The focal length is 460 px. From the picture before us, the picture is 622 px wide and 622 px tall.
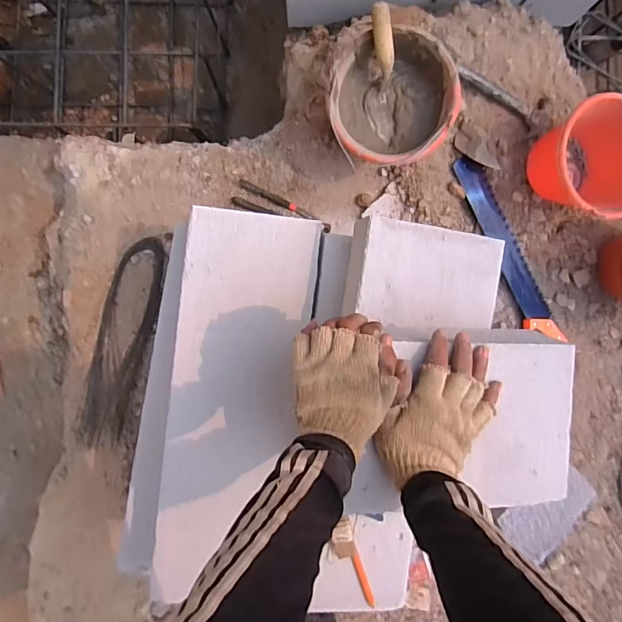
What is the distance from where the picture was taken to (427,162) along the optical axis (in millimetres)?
946

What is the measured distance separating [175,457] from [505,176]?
0.872 m

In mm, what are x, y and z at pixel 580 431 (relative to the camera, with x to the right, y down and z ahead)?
(642, 274, 1100)

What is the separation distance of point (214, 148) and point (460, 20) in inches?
24.65

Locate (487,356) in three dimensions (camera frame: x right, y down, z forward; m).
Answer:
(0.208, 0.049, 0.538)

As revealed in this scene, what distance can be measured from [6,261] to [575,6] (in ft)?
5.269

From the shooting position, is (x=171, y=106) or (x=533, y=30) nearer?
(x=533, y=30)

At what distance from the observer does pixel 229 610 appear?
1.016ft

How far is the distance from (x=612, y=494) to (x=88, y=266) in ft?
4.284

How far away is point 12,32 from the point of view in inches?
68.57

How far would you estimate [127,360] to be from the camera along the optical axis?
3.255 ft

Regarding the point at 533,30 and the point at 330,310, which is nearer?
the point at 330,310

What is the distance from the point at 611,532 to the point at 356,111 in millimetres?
1157

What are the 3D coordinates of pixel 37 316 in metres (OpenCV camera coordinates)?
(-0.715, 0.001, 1.249)

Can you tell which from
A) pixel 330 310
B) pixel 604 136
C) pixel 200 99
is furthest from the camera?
pixel 200 99

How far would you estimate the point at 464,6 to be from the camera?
970 millimetres

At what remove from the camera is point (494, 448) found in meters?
0.569

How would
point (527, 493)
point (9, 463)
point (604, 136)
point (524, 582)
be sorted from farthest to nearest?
point (9, 463), point (604, 136), point (527, 493), point (524, 582)

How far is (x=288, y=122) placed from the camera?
1.007m

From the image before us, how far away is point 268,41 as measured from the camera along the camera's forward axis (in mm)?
1731

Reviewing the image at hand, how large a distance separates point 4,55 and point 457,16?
1.699 metres

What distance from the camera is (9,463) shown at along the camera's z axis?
1.317m
